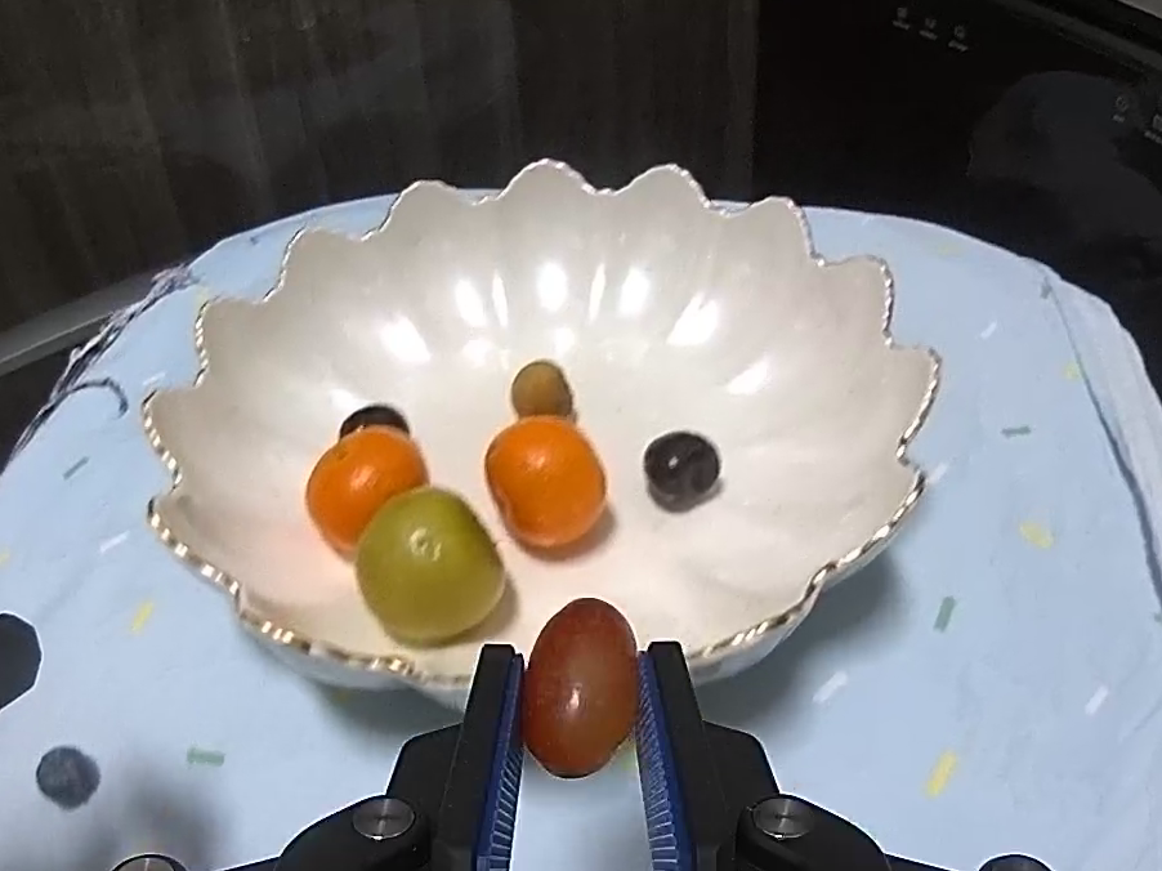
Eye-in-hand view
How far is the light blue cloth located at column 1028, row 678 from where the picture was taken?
~9.0 in
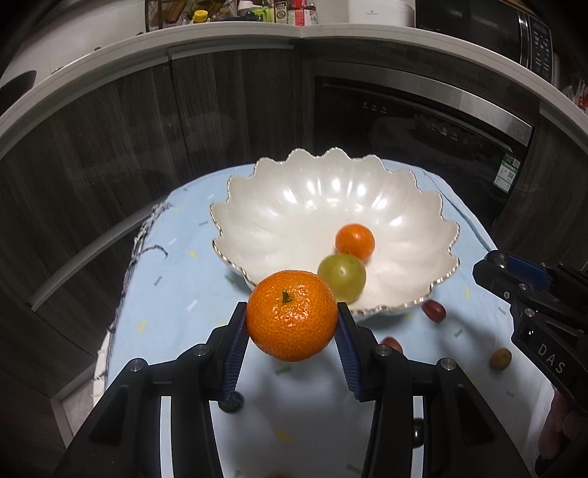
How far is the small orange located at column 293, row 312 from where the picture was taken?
~3.7 in
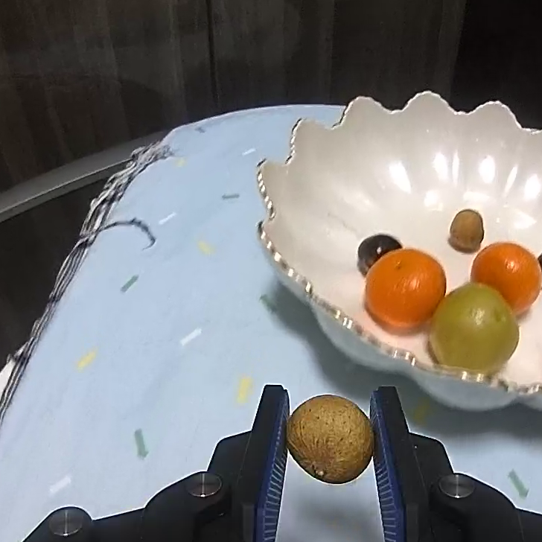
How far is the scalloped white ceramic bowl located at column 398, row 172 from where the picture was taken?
~13.9 in
